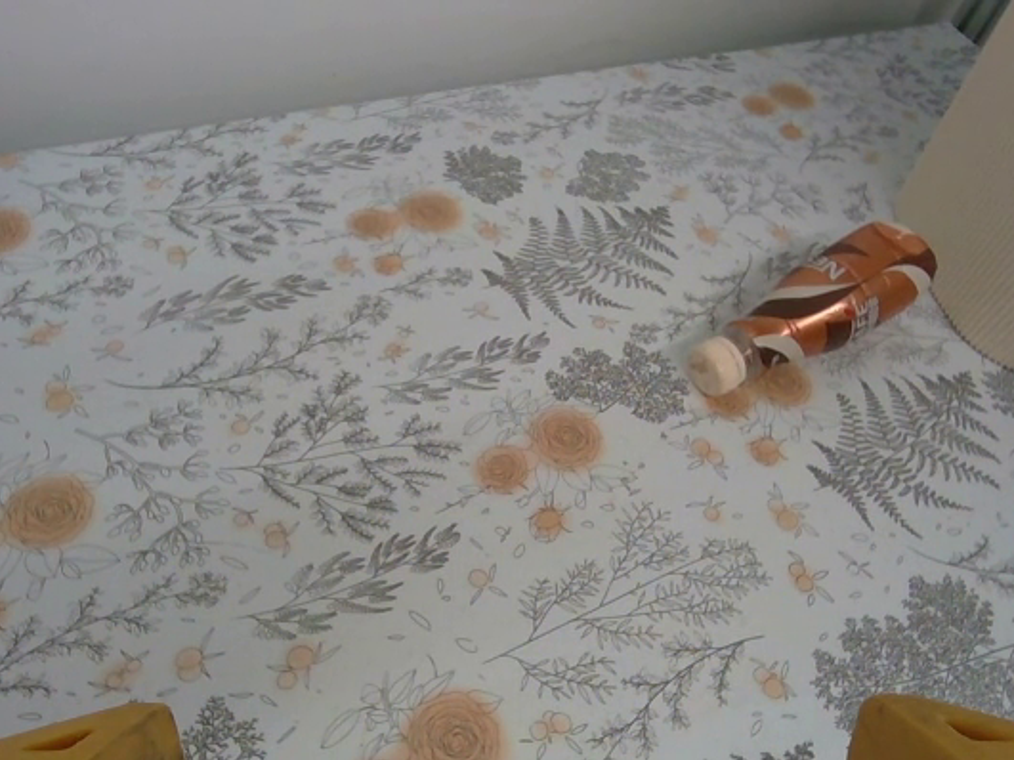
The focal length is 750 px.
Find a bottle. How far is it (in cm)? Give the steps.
Location: (875, 272)
Endpoints: (695, 383), (926, 241)
Apparent span = √((926 - 695)² + (383 - 241)²) = 271 px
Physical span ≈ 16.9 cm
Depth = focal length · physical span / apparent span = 750 · 16.9 / 271 = 46.8 cm
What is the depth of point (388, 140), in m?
0.54
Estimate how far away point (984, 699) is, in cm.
36.8
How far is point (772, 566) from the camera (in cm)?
39.2
